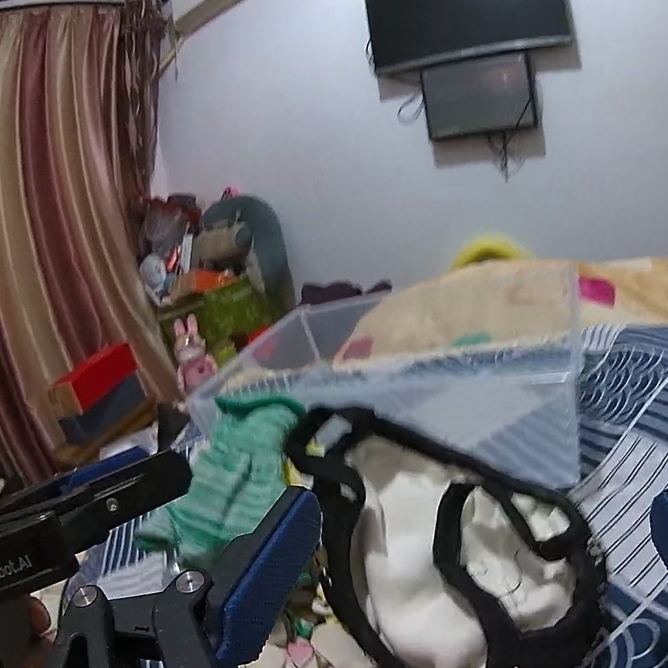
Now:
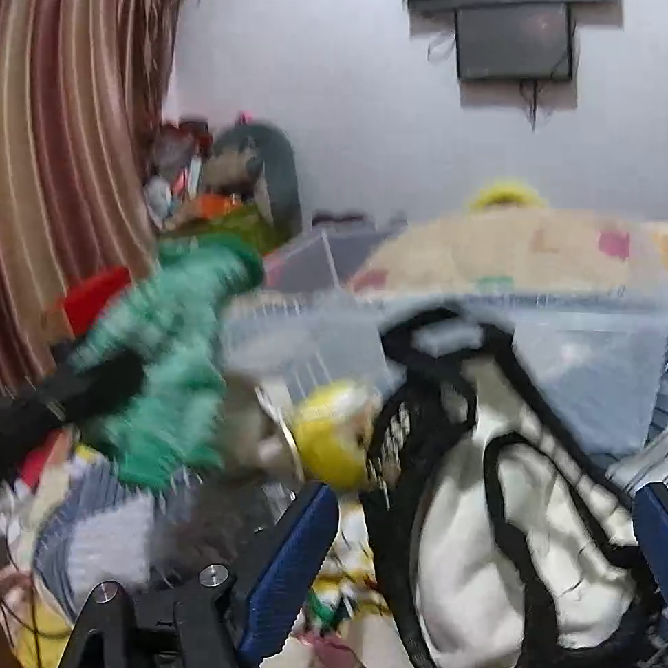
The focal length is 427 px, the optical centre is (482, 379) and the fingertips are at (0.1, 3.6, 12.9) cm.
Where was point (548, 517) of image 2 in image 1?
[487, 538]
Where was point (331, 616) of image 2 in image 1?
[308, 632]
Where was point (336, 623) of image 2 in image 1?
[310, 635]
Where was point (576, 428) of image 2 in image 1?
[516, 470]
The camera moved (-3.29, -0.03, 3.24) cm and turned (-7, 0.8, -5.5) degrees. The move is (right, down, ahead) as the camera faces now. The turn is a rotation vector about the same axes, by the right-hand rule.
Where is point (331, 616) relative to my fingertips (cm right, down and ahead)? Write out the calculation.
Same point in image 1: (308, 632)
Lens distortion: too large to triangulate
Depth ≈ 12.0 cm
Right of the camera ≈ -5.1 cm
Down from the camera ≈ 7.9 cm
Offset = (right, down, depth) - fingertips = (-5.1, 7.9, 12.0) - (0.1, 3.6, 12.9) = (-5.2, 4.3, -0.9) cm
Would the fingertips close on that exact spot? no
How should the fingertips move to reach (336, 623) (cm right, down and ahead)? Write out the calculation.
Same point in image 1: (310, 635)
Lens distortion: too large to triangulate
Depth ≈ 11.7 cm
Right of the camera ≈ -4.8 cm
Down from the camera ≈ 8.0 cm
Offset = (right, down, depth) - fingertips = (-4.8, 8.0, 11.7) - (0.1, 3.6, 12.9) = (-4.9, 4.4, -1.2) cm
Would the fingertips close on that exact spot? no
